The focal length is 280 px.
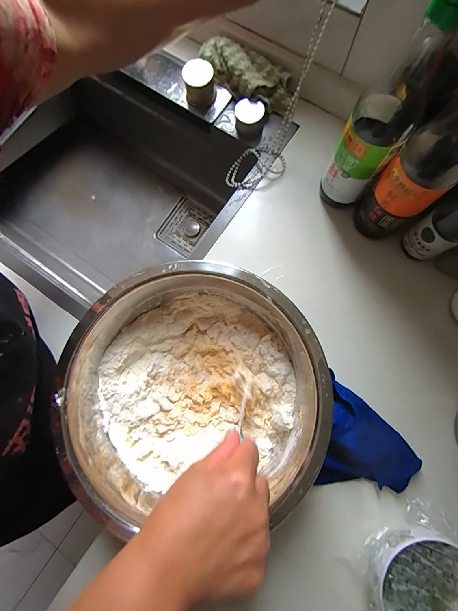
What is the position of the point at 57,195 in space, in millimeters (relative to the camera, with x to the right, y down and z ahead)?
(-423, -271, 686)

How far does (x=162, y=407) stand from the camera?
1.127 feet

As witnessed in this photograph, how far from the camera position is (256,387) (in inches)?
13.28

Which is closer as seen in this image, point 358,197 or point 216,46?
point 358,197

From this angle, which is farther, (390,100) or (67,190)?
(67,190)

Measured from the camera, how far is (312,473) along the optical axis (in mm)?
258

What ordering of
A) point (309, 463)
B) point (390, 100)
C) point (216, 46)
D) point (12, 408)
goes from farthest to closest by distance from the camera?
point (216, 46), point (390, 100), point (309, 463), point (12, 408)

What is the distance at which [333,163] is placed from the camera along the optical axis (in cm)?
35.6

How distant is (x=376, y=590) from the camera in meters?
0.30

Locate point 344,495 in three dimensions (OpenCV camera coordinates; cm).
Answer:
(14.9, 24.4, 35.8)

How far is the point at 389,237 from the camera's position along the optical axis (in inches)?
15.90

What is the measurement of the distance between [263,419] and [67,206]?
26.62 inches

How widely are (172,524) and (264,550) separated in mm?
66

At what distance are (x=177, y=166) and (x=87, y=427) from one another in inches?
23.11

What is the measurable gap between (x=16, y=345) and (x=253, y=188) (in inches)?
14.66

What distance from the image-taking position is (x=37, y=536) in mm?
1088

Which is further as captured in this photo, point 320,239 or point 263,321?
point 320,239

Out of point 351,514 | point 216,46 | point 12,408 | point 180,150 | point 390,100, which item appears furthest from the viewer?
point 180,150

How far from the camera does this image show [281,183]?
43.9 centimetres

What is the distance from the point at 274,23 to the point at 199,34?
0.14 metres

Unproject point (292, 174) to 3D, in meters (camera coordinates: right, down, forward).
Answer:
(0.102, -0.209, 0.444)

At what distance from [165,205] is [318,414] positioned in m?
0.57

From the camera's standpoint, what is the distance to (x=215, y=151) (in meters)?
0.51
